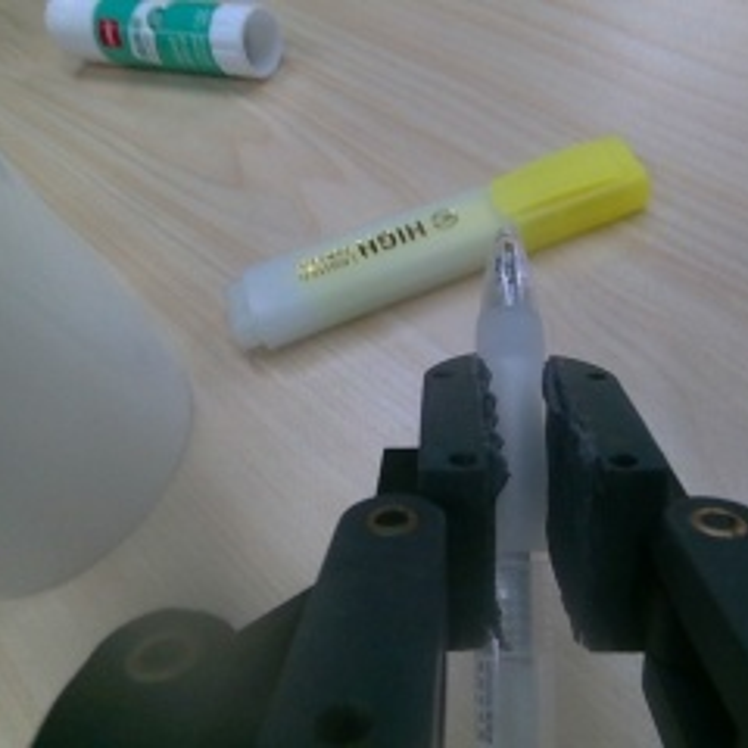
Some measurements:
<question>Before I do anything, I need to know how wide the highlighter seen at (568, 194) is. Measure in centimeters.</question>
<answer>2.2 centimeters</answer>
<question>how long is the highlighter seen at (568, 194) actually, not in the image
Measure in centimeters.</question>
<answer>12.0 centimeters</answer>
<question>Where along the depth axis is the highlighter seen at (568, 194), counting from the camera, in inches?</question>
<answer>7.3 inches</answer>
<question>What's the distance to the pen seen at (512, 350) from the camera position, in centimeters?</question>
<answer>11.9 centimeters</answer>
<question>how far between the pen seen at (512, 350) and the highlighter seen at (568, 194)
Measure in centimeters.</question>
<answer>8.2 centimeters</answer>
